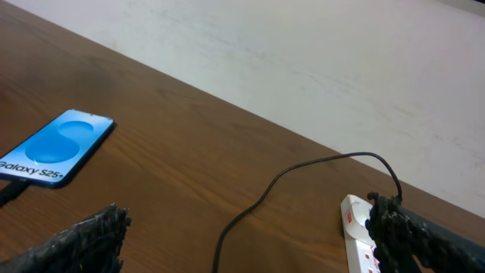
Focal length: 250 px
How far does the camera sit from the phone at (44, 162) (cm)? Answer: The camera is 28.7 cm from the phone at (44, 162).
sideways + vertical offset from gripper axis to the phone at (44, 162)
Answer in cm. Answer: Aligning the claw with the phone at (44, 162) in the gripper's own frame takes 23.2 cm left and 7.7 cm down.
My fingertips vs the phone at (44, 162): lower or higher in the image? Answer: The fingertips are lower in the image.
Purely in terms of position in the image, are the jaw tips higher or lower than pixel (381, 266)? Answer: The jaw tips are higher in the image.
